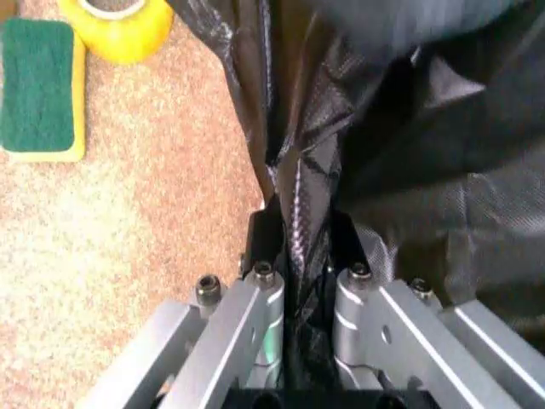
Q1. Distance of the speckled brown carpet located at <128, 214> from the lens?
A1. ~314 mm

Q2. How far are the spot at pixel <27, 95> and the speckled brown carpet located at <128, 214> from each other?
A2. ~137 mm

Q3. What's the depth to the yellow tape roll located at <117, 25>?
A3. ~297 mm

